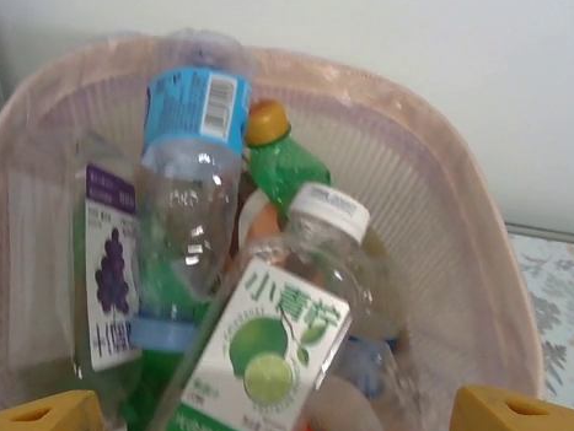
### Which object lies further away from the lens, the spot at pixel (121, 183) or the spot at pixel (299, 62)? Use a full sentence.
Out of the spot at pixel (121, 183) and the spot at pixel (299, 62), the one further from the camera is the spot at pixel (299, 62).

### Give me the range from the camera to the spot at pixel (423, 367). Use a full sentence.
The camera is separated from the spot at pixel (423, 367) by 28.1 cm.

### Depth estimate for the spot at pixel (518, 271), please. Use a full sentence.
The spot at pixel (518, 271) sits 23.0 cm from the camera.

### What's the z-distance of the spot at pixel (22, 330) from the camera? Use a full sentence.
Relative to the camera, the spot at pixel (22, 330) sits at a depth of 20.6 cm.

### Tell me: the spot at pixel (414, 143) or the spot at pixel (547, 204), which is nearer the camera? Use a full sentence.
For the spot at pixel (414, 143) versus the spot at pixel (547, 204), closer to the camera is the spot at pixel (414, 143).

